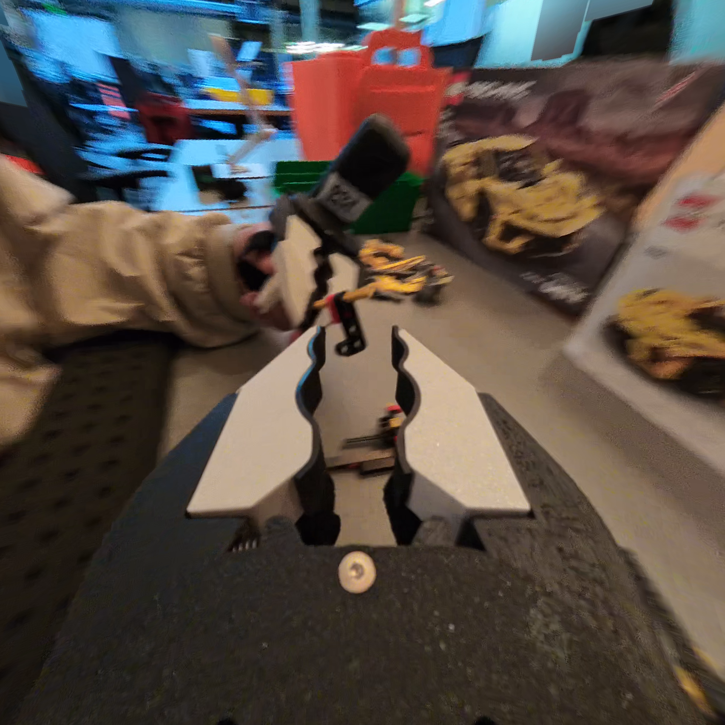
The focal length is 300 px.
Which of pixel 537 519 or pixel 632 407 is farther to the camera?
pixel 632 407

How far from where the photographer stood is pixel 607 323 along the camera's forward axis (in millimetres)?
317

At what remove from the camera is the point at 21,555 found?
177mm

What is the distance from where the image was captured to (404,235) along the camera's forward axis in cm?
64.6

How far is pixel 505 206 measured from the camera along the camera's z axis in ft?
1.560

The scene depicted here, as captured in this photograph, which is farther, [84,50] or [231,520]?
[84,50]

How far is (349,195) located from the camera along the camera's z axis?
0.264m

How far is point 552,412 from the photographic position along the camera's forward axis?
0.976 feet

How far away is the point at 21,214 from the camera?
274 mm

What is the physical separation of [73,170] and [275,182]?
0.831 metres

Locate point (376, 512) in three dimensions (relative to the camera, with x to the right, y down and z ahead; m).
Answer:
(0.010, 0.109, 0.221)

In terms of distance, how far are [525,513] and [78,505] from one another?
0.265 meters

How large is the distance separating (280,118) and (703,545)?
12.968 feet

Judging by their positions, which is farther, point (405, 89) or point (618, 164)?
point (405, 89)

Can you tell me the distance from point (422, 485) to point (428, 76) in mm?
930

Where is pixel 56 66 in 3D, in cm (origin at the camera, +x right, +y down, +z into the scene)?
(-347.5, -336.4, 345.4)

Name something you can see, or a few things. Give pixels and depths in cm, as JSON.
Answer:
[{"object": "black L-shaped beam", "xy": [349, 329], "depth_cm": 15.3}, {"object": "axle", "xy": [364, 291], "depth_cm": 13.6}, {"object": "beige sleeve", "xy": [118, 267], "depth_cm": 30.6}, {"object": "red connector", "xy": [333, 310], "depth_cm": 15.4}]

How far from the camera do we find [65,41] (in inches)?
151.97
